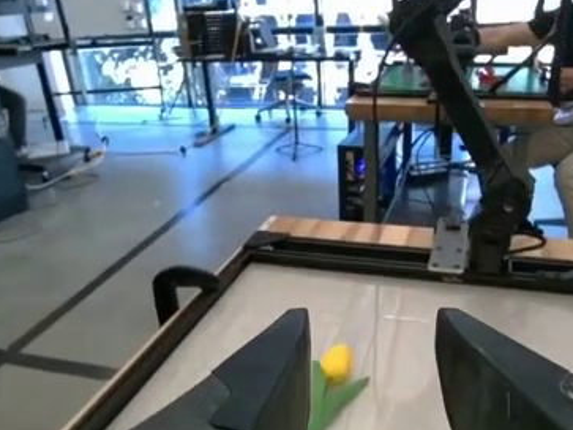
**Estimate the true distance between the spot at x=229, y=135 and the spot at x=422, y=16.**
14.5 feet

**What's the camera depth reading for the spot at x=139, y=135?**
16.8 feet

**Is the spot at x=81, y=248 nearer to the point the photo was taken from than the spot at x=422, y=16? Answer yes or no.**
no

